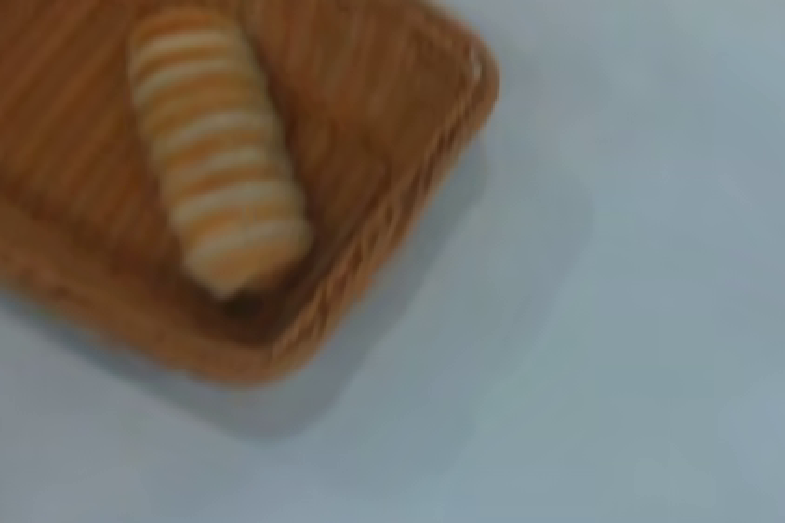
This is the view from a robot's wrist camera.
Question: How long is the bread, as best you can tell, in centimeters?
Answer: 13.9

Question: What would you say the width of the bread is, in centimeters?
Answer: 6.0

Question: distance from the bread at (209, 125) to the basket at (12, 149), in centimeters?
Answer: 11.0

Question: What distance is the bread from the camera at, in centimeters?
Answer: 51.4

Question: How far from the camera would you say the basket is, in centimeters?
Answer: 55.2

